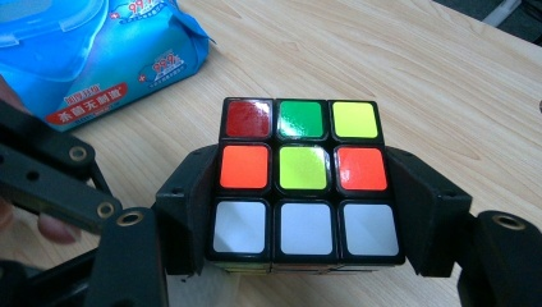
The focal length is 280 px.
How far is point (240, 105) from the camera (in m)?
0.089
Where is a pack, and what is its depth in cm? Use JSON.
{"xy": [96, 53], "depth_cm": 20.1}
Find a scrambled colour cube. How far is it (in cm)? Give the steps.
Position in the image: (301, 122)
Edge pixels: (216, 185), (390, 185)
Span in pixels = 390 - 216 = 174 px
Physical span ≈ 4.9 cm
Depth = focal length × physical span / span in pixels = 280 × 4.9 / 174 = 7.9 cm
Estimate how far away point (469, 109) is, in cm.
25.1
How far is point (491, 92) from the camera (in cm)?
26.3
